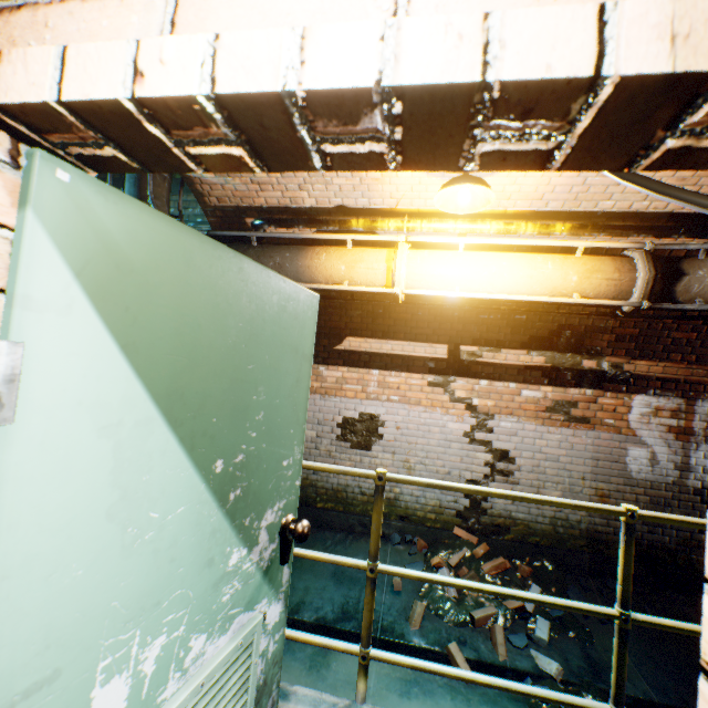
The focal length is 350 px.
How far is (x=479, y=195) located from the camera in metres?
2.95

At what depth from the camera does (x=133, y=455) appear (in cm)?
80

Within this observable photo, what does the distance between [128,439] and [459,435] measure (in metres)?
4.70

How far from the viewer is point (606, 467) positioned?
462 cm

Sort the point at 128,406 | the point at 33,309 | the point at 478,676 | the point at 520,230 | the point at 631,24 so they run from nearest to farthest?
the point at 631,24, the point at 33,309, the point at 128,406, the point at 478,676, the point at 520,230

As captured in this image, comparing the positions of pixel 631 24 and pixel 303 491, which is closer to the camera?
pixel 631 24

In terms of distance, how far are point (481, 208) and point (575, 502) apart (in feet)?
7.61

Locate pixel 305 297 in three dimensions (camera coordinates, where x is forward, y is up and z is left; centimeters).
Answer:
(148, 24, 20)

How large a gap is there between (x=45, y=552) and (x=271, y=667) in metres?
1.23

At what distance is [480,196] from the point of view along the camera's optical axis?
2.96 meters

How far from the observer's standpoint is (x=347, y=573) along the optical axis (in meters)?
4.45

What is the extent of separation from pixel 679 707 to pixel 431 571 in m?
2.35

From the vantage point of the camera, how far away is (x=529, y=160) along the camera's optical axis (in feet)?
1.69

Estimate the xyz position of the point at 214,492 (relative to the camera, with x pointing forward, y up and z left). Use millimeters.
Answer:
(1054, -413, 417)

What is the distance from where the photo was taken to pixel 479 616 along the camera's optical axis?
12.5 ft

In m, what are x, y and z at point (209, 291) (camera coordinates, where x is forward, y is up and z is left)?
(0.98, 0.17, 0.40)

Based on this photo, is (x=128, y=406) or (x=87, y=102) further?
(x=128, y=406)

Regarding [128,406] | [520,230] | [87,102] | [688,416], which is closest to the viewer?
[87,102]

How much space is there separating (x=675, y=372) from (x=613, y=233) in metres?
2.38

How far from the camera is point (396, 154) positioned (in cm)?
53

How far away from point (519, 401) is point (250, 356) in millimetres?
4533

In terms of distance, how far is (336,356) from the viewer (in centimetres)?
526

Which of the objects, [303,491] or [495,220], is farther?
[303,491]
